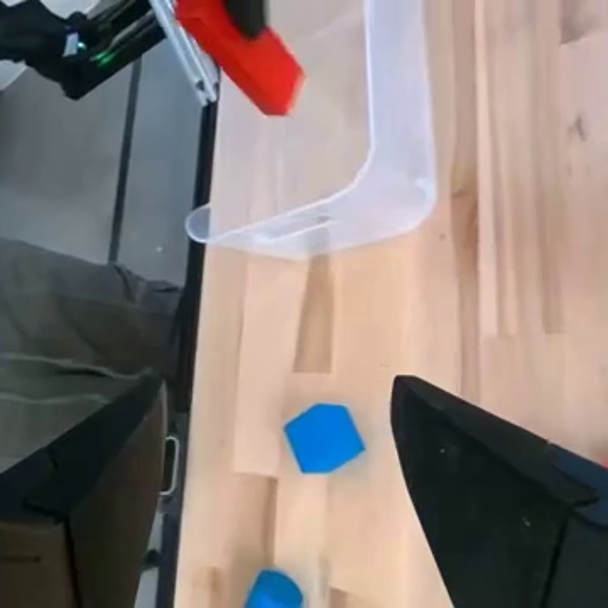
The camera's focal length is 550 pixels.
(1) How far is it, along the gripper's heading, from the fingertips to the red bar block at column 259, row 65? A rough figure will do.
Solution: Approximately 16cm.
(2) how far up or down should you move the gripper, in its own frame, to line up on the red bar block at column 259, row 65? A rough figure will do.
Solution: Move the gripper 7cm up.
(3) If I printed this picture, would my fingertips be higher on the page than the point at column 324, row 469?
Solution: Yes.
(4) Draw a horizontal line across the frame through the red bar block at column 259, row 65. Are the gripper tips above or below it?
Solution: The gripper tips appear below the red bar block at column 259, row 65 in the frame.
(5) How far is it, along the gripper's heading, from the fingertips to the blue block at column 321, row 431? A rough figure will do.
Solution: Approximately 18cm.
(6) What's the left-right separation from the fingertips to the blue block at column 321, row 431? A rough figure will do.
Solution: 4cm to the right, approximately.
